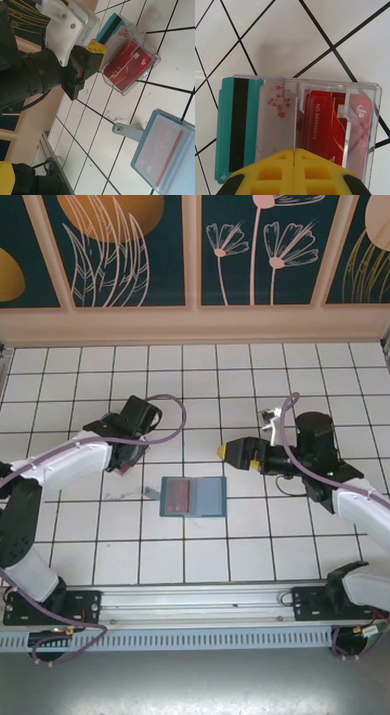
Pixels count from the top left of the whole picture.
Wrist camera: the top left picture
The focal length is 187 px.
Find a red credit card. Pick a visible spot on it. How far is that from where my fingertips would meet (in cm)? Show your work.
Where the fingertips would meet: pixel (104, 170), depth ≈ 9.3 cm
Red credit card: pixel (162, 153), depth ≈ 26.2 cm
Ahead = object depth − fingertip depth = 26.2 − 9.3 = 16.9 cm
Right of the fingertips ≈ 8.5 cm
Down from the fingertips ≈ 3.9 cm
Straight-line distance = √(ahead² + right² + down²) = √(16.9² + 8.5² + 3.9²) = 19.3 cm
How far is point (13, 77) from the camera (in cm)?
22.5
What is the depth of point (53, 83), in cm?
26.5
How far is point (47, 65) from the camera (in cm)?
25.1
